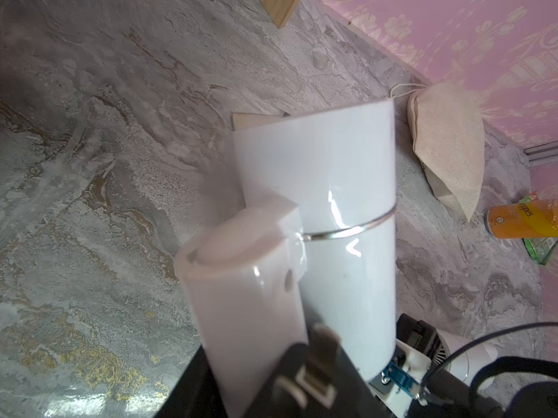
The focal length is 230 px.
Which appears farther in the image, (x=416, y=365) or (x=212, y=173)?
(x=212, y=173)

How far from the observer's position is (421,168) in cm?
45.4

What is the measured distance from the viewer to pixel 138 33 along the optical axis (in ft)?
0.839

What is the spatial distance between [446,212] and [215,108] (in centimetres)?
46.1

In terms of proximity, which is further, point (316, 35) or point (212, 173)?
point (316, 35)

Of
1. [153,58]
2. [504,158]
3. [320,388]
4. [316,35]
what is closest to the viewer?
[320,388]

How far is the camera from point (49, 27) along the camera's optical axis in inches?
8.60

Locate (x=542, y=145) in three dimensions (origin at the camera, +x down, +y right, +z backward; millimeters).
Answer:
(-166, 733, -683)

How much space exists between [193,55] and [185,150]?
11.6cm

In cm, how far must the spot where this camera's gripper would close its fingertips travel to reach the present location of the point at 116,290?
19.4

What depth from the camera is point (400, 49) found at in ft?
1.577

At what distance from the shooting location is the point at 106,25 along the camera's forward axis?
24.2cm

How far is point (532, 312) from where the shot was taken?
56.3cm

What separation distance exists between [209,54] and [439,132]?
0.369 meters

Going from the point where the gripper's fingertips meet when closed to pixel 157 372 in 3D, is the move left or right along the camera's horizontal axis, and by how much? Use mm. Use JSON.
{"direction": "left", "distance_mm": 114}

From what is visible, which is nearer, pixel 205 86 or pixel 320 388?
pixel 320 388

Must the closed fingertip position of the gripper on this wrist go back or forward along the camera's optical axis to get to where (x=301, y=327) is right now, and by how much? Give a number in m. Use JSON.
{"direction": "back", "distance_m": 0.021}

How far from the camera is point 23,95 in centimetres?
20.3

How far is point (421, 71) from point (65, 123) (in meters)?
0.633

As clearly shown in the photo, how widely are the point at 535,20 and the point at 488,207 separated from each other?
1.064ft

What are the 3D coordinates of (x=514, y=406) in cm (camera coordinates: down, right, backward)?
(10.4, 13.2, -13.9)

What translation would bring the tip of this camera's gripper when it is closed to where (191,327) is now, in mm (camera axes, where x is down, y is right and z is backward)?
(66, -87, -146)

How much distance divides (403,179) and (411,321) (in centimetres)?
26.2

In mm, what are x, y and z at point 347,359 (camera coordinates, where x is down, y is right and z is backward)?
(40, 19, -68)

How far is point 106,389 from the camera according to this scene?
20.4 cm

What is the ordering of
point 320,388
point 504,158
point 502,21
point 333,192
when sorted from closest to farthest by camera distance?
1. point 320,388
2. point 333,192
3. point 502,21
4. point 504,158

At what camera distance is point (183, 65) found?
27.4cm
